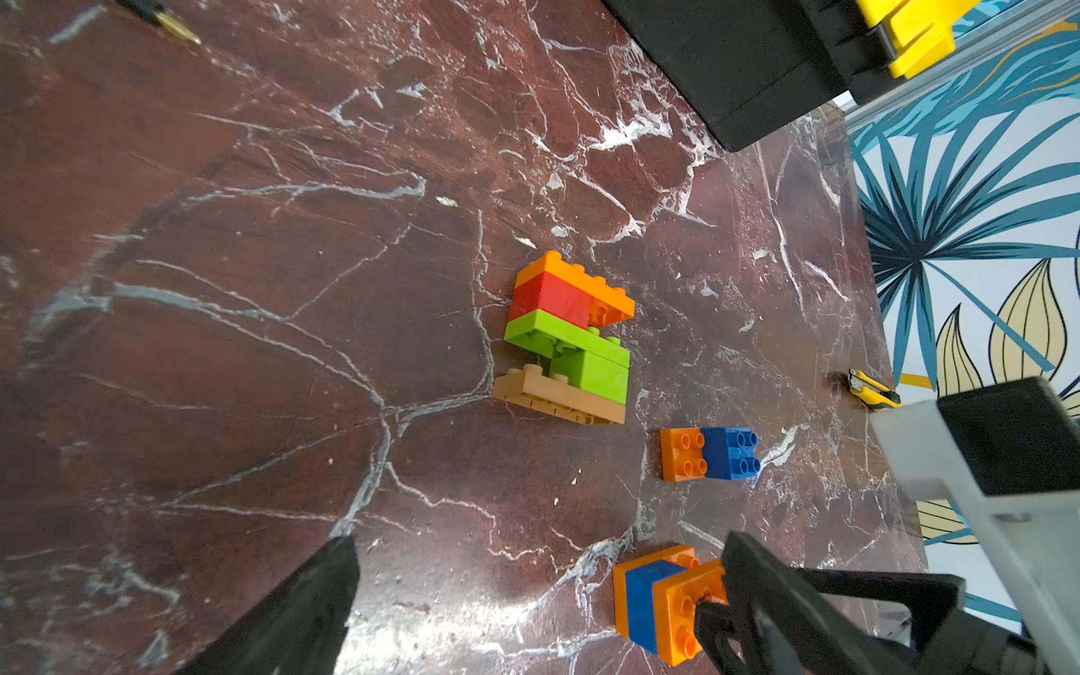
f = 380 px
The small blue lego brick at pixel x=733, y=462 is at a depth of 25 centimeters.
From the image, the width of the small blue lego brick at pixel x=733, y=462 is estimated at 4 centimeters.
